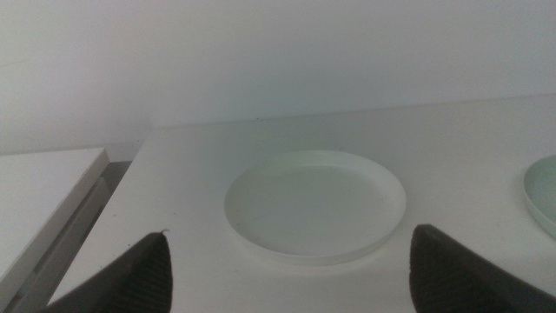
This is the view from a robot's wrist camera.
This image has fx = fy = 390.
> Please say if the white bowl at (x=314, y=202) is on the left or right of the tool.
Right
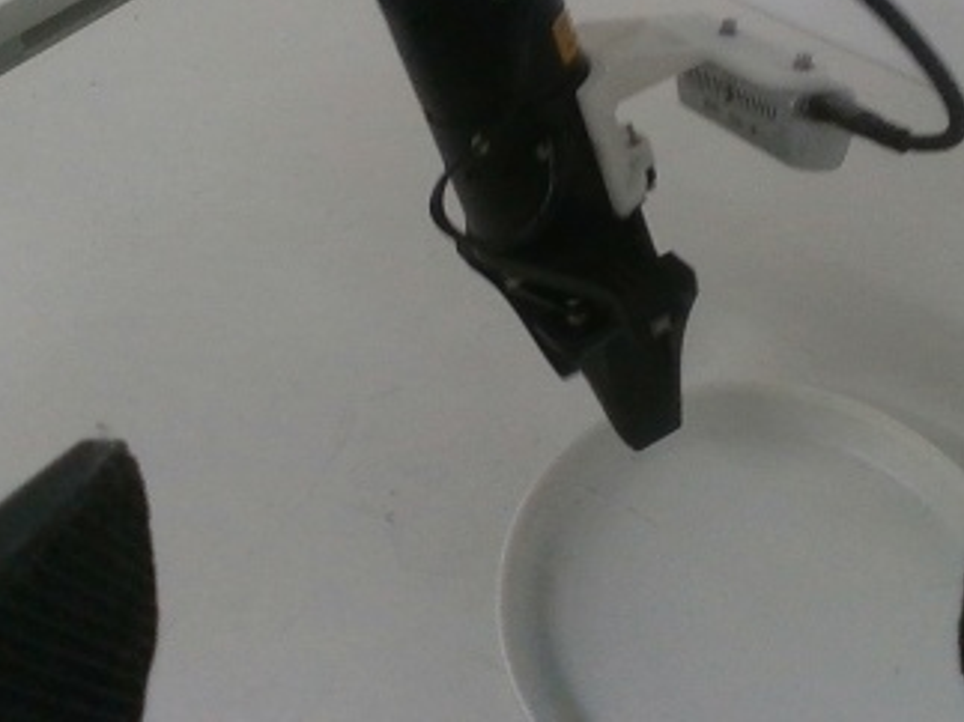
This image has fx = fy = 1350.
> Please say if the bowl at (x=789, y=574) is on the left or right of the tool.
Right
